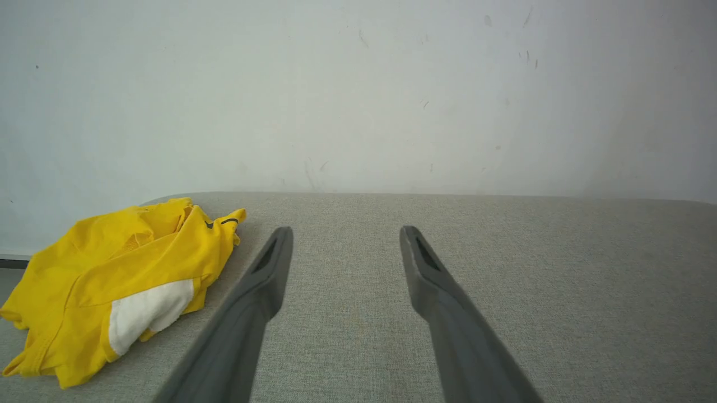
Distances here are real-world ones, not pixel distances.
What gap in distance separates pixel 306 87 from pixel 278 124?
0.305ft

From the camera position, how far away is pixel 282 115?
0.530 meters

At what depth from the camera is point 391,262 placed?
0.304 m

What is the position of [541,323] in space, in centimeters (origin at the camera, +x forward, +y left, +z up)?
(23.8, -16.2, -11.2)

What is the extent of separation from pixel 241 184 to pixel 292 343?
46.2cm

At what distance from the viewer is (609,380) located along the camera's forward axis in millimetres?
197

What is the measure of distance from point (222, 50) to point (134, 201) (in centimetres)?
44.1

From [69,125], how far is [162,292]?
609 mm

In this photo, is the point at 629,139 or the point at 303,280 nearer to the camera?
the point at 303,280

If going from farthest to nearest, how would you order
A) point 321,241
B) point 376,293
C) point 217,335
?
point 321,241, point 376,293, point 217,335

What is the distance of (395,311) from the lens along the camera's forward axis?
0.249m

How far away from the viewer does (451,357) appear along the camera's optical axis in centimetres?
6.3

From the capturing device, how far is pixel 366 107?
51.3cm

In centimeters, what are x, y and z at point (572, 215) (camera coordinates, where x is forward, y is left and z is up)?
(40.1, -31.9, -2.9)

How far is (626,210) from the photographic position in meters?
0.422

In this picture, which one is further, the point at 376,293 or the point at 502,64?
the point at 502,64

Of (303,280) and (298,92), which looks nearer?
(303,280)

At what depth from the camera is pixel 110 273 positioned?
0.223 meters

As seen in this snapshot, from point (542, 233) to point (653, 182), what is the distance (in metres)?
0.432

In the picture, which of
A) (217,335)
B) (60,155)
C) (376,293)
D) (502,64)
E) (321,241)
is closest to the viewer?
(217,335)

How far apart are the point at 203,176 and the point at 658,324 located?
0.738m

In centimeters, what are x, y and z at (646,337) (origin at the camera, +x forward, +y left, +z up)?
(22.3, -25.0, -12.2)

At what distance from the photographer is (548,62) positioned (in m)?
0.452
